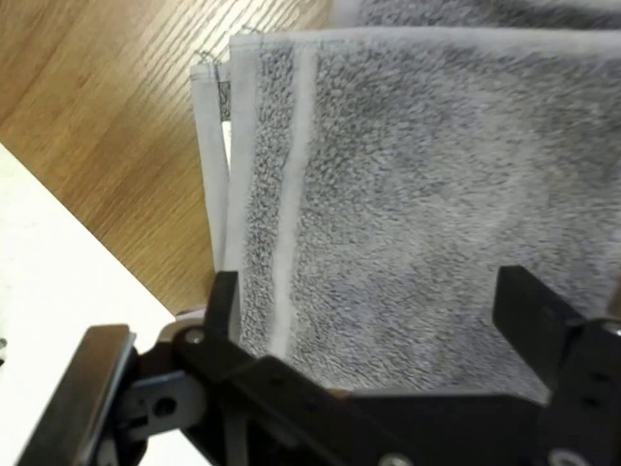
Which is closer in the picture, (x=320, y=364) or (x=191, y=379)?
(x=191, y=379)

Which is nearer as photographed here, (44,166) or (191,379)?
(191,379)

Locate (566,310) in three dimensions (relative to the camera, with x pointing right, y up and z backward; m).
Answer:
(0.069, -0.021, -0.131)

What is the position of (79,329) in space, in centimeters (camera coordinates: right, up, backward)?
(-64.3, -26.7, -129.3)

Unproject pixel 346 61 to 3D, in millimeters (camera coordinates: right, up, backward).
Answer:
(16, 79, -221)

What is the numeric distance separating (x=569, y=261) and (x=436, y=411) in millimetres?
164

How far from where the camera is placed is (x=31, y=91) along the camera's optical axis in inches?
10.15

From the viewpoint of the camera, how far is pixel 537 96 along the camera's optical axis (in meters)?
0.209

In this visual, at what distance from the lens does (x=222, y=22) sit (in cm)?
22.6

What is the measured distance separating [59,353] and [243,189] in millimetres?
1331

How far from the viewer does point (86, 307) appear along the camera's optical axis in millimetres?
1259

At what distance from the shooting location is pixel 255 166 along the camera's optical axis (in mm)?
249

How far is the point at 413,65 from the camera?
0.215 metres

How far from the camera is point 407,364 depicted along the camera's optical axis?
24.9cm

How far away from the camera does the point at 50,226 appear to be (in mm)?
1191

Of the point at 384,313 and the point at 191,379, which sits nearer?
the point at 191,379

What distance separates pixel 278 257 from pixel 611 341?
16.0 cm

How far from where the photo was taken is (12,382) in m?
1.385

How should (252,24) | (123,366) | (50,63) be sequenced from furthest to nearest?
(50,63) → (252,24) → (123,366)

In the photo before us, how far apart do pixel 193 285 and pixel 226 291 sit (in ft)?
0.473

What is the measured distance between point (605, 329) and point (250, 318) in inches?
6.91

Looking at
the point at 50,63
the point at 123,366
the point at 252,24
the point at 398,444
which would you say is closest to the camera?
the point at 398,444

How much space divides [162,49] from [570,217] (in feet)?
0.700
